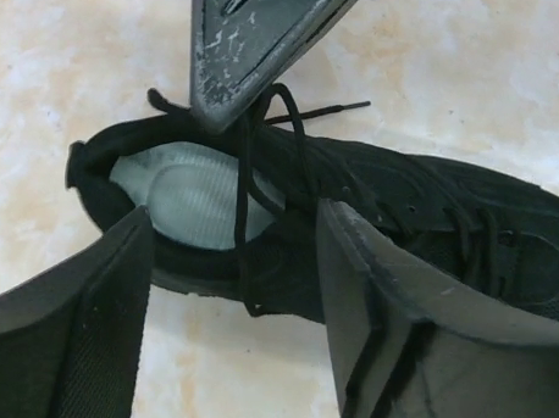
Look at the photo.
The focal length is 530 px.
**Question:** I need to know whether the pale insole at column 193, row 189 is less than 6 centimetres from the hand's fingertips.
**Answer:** nope

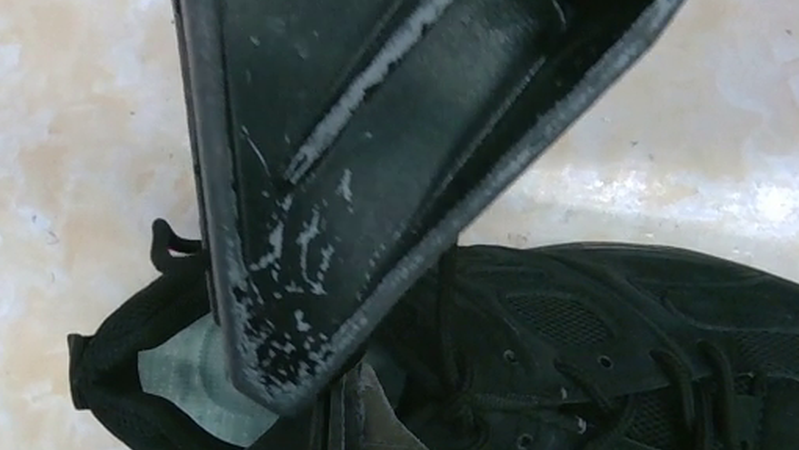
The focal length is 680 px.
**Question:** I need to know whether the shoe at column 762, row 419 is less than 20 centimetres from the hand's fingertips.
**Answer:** yep

